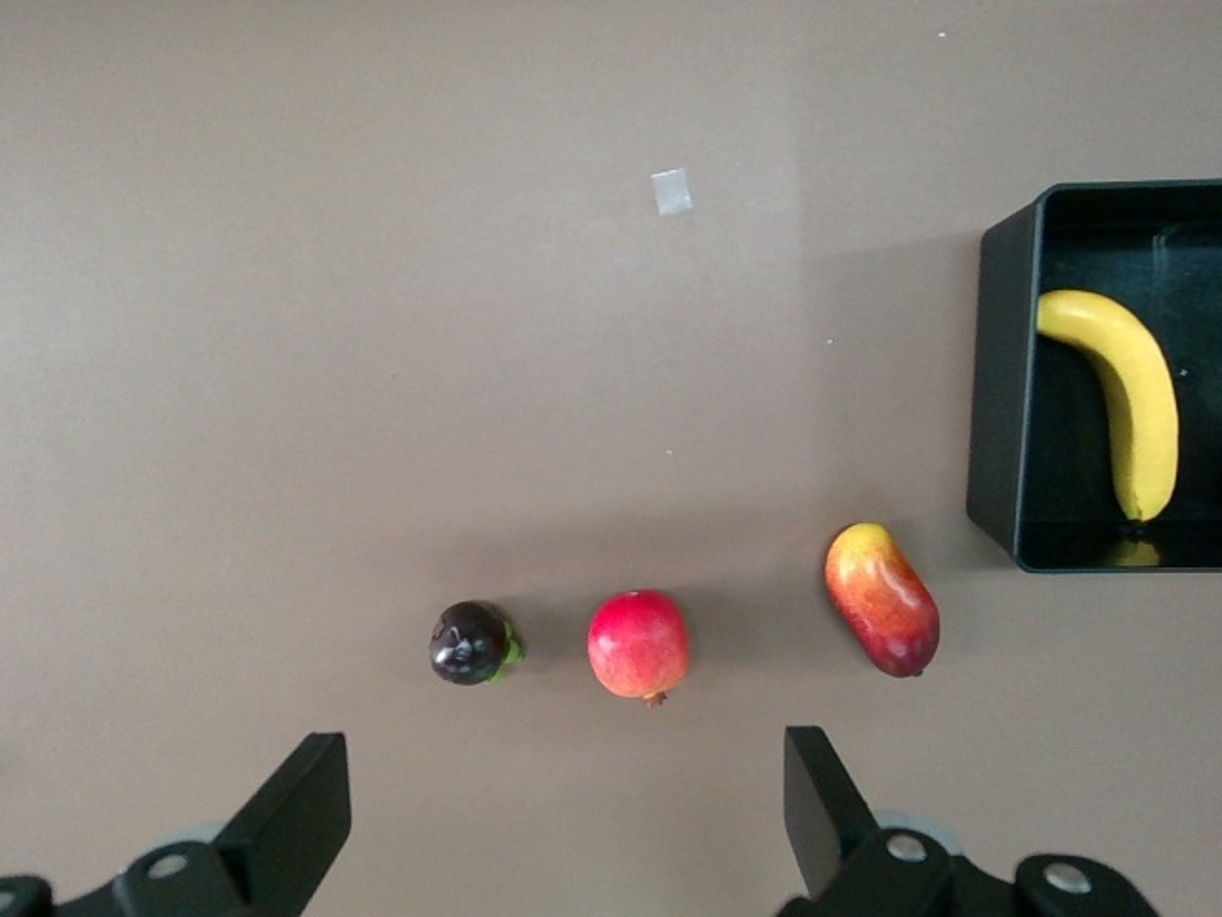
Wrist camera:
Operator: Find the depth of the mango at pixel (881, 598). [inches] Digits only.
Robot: 21.0
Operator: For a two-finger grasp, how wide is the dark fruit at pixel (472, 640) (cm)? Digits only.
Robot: 7.2
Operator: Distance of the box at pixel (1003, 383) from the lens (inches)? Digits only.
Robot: 19.5
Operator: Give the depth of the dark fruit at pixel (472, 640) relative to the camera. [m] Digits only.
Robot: 0.552
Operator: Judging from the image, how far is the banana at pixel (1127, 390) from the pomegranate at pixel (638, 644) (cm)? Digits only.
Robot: 39.0
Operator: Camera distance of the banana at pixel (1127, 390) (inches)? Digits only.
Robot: 20.4
